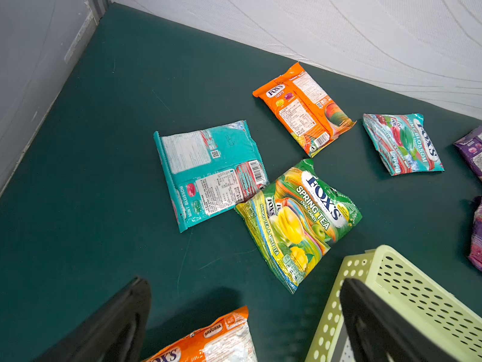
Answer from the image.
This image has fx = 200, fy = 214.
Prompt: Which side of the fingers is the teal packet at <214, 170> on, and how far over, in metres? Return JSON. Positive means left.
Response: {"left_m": 0.046}

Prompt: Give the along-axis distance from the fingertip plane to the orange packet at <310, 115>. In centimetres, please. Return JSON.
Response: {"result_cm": 32.4}

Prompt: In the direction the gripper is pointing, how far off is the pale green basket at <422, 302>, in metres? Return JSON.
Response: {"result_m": 0.110}

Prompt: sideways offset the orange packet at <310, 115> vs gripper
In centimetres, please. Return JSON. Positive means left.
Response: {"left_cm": -12.1}

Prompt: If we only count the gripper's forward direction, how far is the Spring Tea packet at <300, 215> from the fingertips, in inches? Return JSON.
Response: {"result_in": 7.2}

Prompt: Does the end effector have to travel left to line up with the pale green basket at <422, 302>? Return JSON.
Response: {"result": false}

